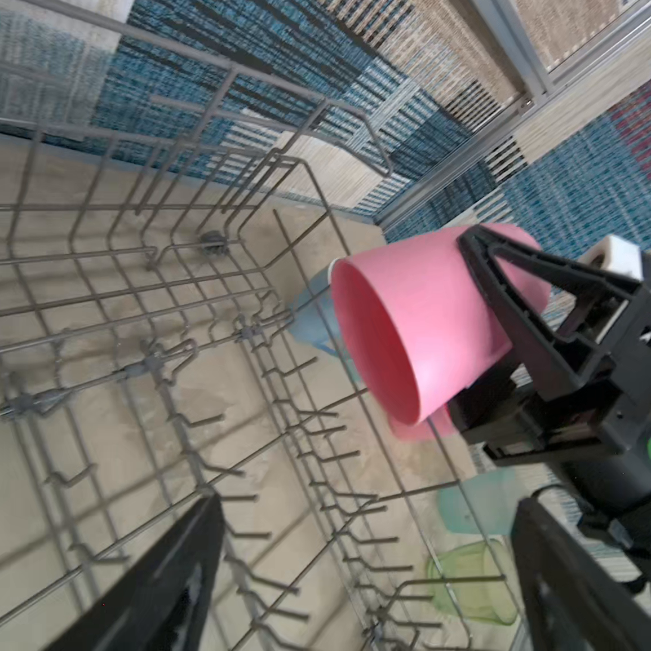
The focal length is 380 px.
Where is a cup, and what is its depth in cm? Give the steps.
Position in the image: (410, 326)
Edge pixels: (393, 243), (447, 401)
Apparent span = sqrt((447 - 393)^2 + (401 - 243)^2) = 167 px
Physical span ≈ 7.5 cm
Depth = focal length * physical span / apparent span = 380 * 7.5 / 167 = 17.1 cm
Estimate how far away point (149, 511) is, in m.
0.308
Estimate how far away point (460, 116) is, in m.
0.652
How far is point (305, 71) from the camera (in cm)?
45.9
